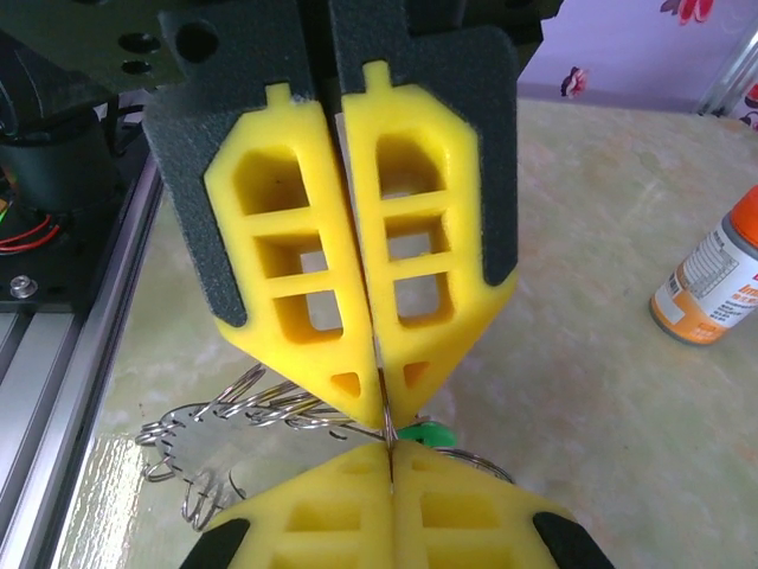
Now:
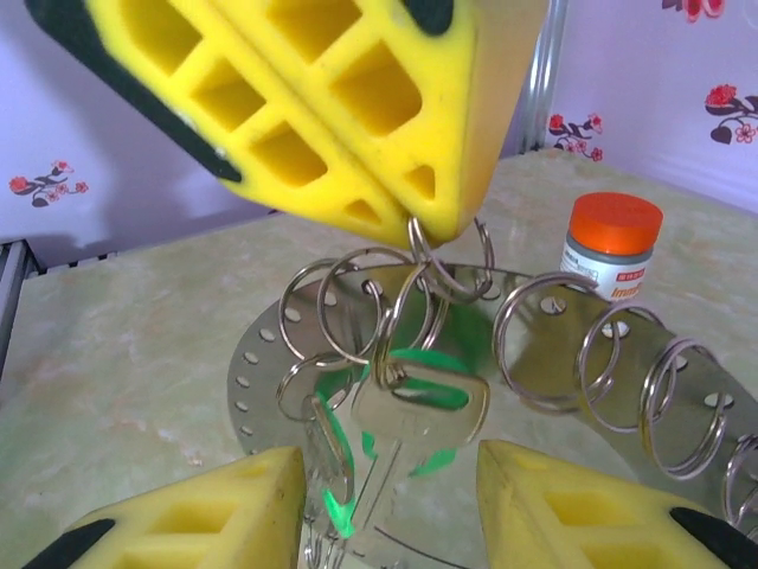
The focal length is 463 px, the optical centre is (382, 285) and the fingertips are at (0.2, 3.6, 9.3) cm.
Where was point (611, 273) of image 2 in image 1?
[753, 268]
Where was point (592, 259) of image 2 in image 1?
[741, 249]
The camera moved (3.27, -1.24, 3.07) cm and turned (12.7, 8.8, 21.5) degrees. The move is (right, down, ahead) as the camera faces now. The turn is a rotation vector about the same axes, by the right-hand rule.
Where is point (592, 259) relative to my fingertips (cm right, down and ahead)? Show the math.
In image 1: (741, 249)
Lens distortion: small
Without the rotation = (741, 249) rotated by (-12.7, -8.8, -21.5) degrees = (619, 245)
Shift in x = 619 − 592 = 27 px
Pixels from centre = 619 − 382 = 237 px
Depth = (focal length × move right − pixels from centre × move ahead) ÷ shift = (463 × 3.27 − 237 × 3.07) ÷ 27 = (1514.01 − 727.59) ÷ 27 = 786.42 ÷ 27 = 29.1 cm
Right of the camera ≈ 13.3 cm
Down from the camera ≈ -1.7 cm
From the fingertips = (right, down, depth) − fingertips = (13.3, -1.7, 29.1) − (0.2, 3.6, 9.3) = (13.1, -5.3, 19.8) cm
Would the fingertips close on that exact spot? no
